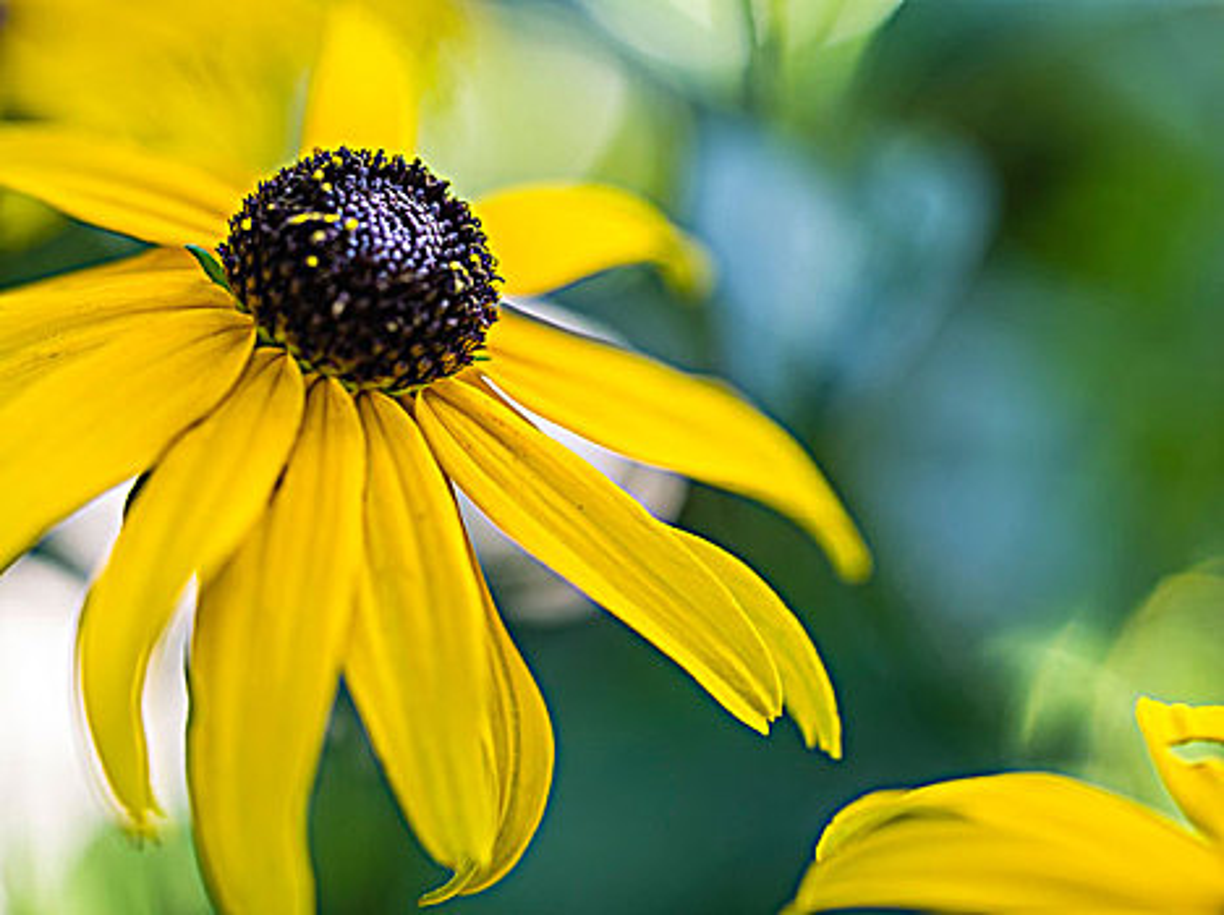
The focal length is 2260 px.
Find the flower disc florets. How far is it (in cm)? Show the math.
Pixel: (364, 270)
Edge pixels: (239, 213), (487, 328)
Span in the image = √((487 − 239)² + (328 − 213)²) = 273 px
True span ≈ 1.6 cm
Depth = focal length × true span / span in the image = 2260 × 1.6 / 273 = 13.2 cm
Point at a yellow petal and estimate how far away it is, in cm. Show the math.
Pixel: (425, 647)
Edge pixels: (388, 401), (456, 871)
Span in the image = √((456 − 388)² + (871 − 401)²) = 475 px
True span ≈ 2.5 cm
Depth = focal length × true span / span in the image = 2260 × 2.5 / 475 = 11.9 cm
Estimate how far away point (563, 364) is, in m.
0.144
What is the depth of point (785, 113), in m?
0.179
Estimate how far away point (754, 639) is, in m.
0.126
